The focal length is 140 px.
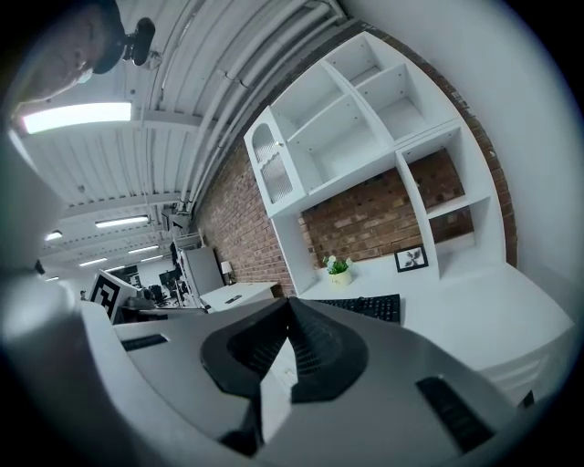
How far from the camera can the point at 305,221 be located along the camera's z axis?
3.399ft

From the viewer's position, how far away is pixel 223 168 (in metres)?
1.764

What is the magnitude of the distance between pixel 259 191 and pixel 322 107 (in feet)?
2.980

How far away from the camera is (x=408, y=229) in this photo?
61.8 cm

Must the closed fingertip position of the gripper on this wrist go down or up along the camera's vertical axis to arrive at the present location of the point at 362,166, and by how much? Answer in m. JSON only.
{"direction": "up", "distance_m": 0.298}

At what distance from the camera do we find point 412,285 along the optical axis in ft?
1.415

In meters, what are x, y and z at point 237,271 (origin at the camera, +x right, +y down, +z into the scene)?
(-0.817, 0.598, 1.931)

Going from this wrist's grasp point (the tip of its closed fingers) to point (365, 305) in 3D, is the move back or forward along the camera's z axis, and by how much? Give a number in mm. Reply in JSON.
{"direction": "forward", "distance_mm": 302}

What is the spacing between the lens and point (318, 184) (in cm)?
74.8

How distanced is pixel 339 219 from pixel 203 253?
238.4 centimetres

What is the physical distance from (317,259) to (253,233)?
0.804m

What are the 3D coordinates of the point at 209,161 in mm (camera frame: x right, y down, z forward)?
(-1251, -1043, 1767)

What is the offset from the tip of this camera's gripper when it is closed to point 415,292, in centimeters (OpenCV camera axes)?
(45.9, 17.2, 27.7)

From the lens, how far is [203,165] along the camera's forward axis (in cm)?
175.5

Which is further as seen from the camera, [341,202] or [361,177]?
[341,202]

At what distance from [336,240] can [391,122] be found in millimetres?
799

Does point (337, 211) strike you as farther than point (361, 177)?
Yes

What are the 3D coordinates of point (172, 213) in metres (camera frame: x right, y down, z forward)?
(-3.004, -0.431, 2.785)

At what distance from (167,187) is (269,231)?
2533 millimetres

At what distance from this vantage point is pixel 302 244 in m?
0.947

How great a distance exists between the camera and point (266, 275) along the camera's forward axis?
4.822ft

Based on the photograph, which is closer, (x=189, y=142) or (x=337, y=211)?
(x=337, y=211)

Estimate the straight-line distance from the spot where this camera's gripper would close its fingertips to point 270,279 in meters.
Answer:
1.437

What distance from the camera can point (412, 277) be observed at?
0.474 meters

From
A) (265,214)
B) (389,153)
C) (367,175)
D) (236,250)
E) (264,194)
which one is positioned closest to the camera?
(389,153)

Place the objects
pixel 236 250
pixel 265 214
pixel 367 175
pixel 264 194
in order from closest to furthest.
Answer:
1. pixel 367 175
2. pixel 264 194
3. pixel 265 214
4. pixel 236 250

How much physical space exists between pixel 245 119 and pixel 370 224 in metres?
1.736
